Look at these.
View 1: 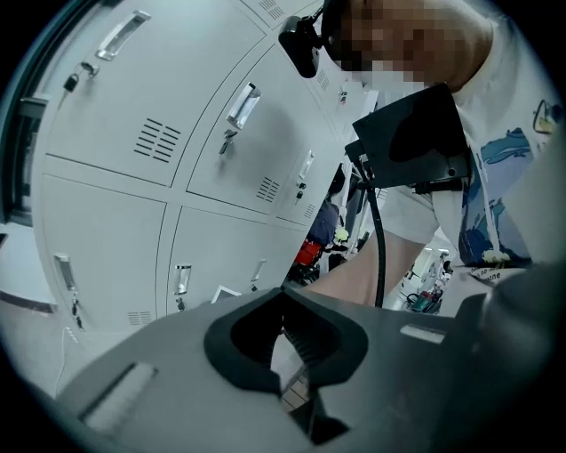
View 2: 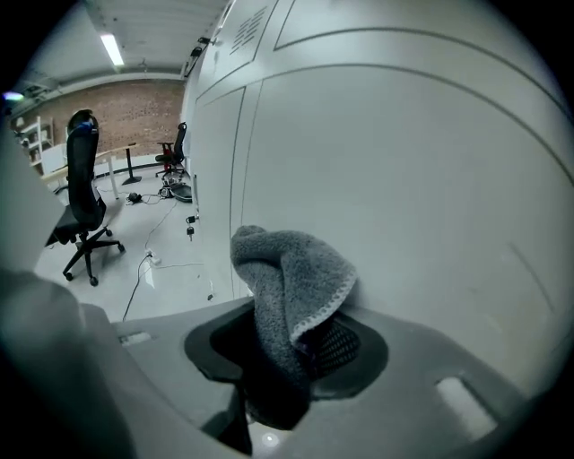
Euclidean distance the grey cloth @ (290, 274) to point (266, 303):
2.4 cm
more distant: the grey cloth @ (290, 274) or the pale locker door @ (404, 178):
the grey cloth
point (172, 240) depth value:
100.1 cm
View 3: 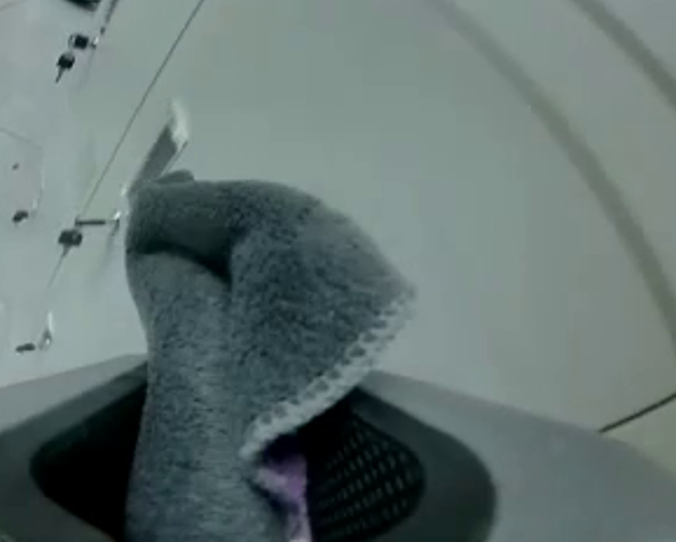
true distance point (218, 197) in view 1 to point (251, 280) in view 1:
36.3 cm
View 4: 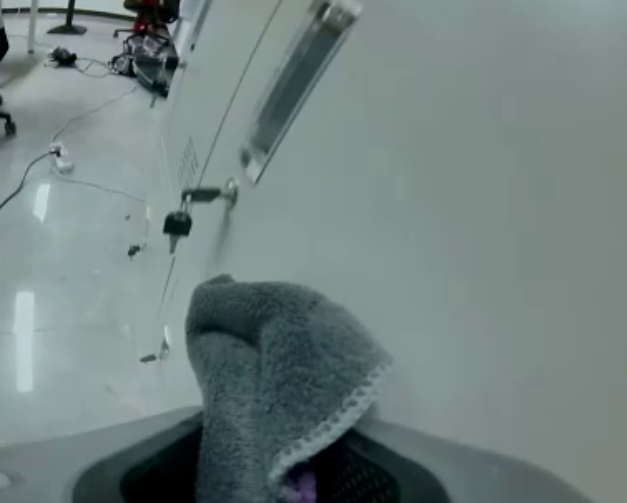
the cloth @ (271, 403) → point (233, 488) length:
3.1 cm
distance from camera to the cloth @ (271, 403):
7.1 cm
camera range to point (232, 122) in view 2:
11.8 cm
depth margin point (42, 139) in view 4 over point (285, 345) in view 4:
62.6 cm
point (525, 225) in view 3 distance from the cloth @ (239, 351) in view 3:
8.4 cm
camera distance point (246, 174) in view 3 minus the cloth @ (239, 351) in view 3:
8.2 cm
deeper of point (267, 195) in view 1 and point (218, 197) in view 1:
point (267, 195) in view 1
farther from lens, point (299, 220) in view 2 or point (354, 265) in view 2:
point (299, 220) in view 2
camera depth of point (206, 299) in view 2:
71.4 cm
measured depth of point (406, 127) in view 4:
8.2 cm
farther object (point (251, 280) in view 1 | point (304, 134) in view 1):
point (251, 280) in view 1
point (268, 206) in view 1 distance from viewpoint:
41.1 cm
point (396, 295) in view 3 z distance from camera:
7.9 cm
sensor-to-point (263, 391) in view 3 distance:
7.8 cm
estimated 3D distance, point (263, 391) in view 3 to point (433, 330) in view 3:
6.3 cm
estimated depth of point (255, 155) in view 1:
30.4 cm
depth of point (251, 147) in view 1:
28.5 cm
